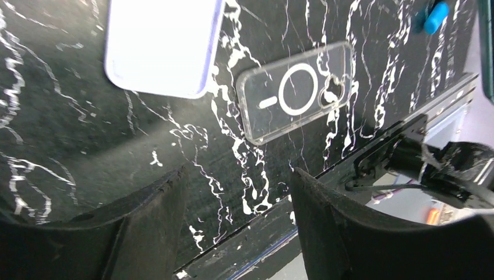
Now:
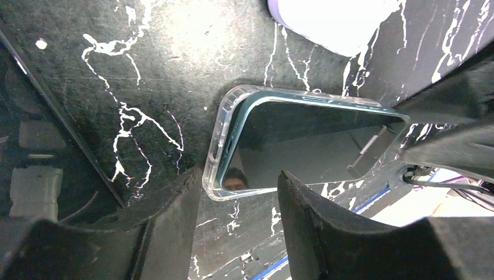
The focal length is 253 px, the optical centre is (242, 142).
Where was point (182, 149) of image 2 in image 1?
[73, 184]
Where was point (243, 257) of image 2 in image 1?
[178, 275]
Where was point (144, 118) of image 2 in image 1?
[33, 165]
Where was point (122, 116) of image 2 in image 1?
[12, 166]
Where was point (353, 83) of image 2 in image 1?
[227, 115]
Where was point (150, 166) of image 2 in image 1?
[47, 199]
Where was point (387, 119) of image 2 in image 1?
moved
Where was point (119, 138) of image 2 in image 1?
[16, 182]
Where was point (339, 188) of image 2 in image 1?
[264, 203]
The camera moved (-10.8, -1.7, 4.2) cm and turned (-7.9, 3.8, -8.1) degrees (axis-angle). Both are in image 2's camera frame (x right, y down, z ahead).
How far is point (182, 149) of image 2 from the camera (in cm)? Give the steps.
Same point in image 1: (73, 184)
Lens distortion: small
With the camera's turn undone = (73, 184) rotated by (7.9, -3.8, 8.1) degrees = (47, 124)
Disparity in x = 47 − 182 = -135 px
Pixels from centre = 47 − 242 = -195 px
Depth = (focal length × move right − pixels from centre × move ahead) / disparity = (253 × (-10.8) − (-195) × 4.2) / (-135) = (-2732.4 − (-819)) / (-135) = -1913.4 / (-135) = 14.2 cm
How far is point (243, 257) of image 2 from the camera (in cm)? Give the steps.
Same point in image 1: (178, 275)
Lens distortion: small
With the camera's turn undone = (178, 275) rotated by (7.9, -3.8, 8.1) degrees = (149, 225)
Disparity in x = 149 − 243 = -94 px
Pixels from centre = 149 − 242 = -93 px
Depth = (focal length × move right − pixels from centre × move ahead) / disparity = (253 × (-10.8) − (-93) × 4.2) / (-94) = (-2732.4 − (-390.6)) / (-94) = -2341.8 / (-94) = 24.9 cm
